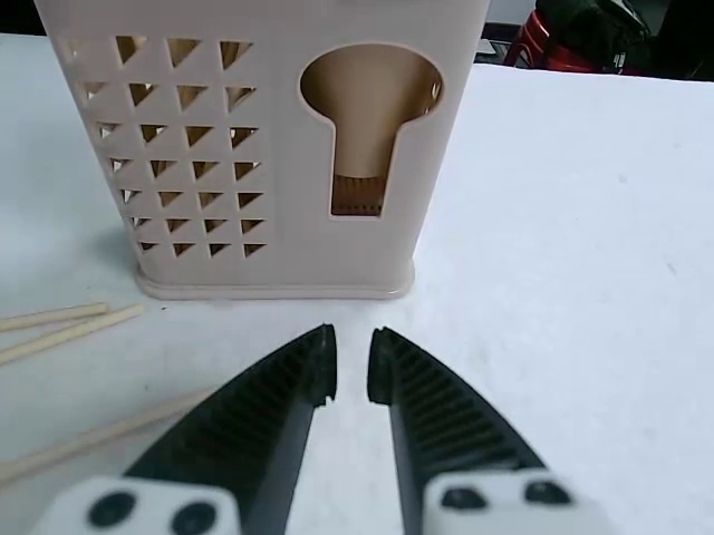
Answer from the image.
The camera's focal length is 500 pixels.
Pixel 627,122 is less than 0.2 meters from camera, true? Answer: No.
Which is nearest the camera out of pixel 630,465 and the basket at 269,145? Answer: basket at 269,145
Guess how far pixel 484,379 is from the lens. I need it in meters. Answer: 0.236
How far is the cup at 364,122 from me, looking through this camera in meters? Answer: 0.182
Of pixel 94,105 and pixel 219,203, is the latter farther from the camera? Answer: Yes.
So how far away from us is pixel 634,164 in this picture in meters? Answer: 0.362
